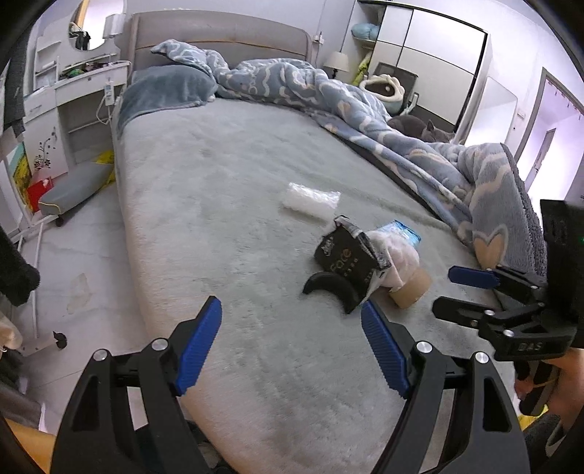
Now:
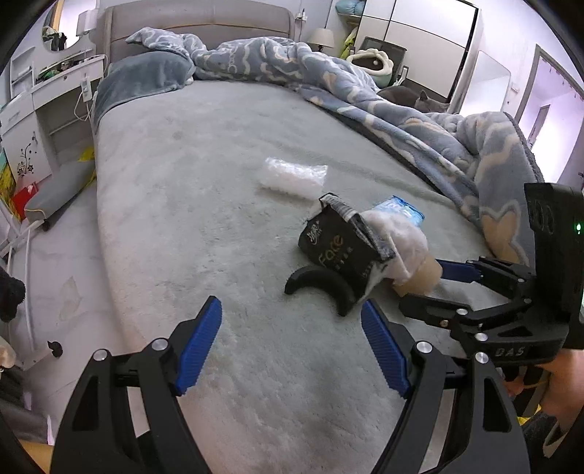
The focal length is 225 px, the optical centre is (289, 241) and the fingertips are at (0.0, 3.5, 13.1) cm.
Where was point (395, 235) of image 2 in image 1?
[392, 250]
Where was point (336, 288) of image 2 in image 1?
[343, 291]
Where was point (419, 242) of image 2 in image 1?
[412, 257]
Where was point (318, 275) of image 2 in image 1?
[330, 280]
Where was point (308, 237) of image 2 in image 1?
[322, 250]
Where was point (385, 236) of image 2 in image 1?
[384, 250]
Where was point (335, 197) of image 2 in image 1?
[346, 219]
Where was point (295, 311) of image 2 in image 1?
[310, 307]
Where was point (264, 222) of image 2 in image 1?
[286, 236]
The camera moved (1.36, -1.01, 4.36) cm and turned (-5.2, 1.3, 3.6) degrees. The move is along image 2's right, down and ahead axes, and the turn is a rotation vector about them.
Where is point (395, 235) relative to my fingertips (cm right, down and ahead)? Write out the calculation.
In image 1: (392, 250)
Lens distortion: too large to triangulate
Depth ≈ 14.4 cm
Right of the camera ≈ 7.4 cm
Down from the camera ≈ -0.4 cm
Offset = (right, down, depth) - fingertips = (7.4, -0.4, 14.4) - (0.0, 3.5, 13.1) = (7.4, -3.9, 1.3) cm
Between the fingers? no
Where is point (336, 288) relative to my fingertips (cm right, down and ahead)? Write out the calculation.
In image 1: (343, 291)
Lens distortion: small
Corrected for the turn = (343, 291) rotated by (5.2, -1.3, -3.6) degrees = (339, 267)
Shift in y = 267 - 288 = -21 px
Pixels from centre = 267 - 241 = 26 px
Depth = (focal length * move down - pixels from centre * move ahead) / shift = (225 * (-1.01) - 26 * 4.36) / (-21) = (-227.25 - 113.36) / (-21) = -340.61 / (-21) = 16.2 cm
Right of the camera ≈ 3.5 cm
Down from the camera ≈ 3.5 cm
Offset = (right, down, depth) - fingertips = (3.5, 3.5, 16.2) - (0.0, 3.5, 13.1) = (3.5, 0.0, 3.1) cm
Between the fingers? no
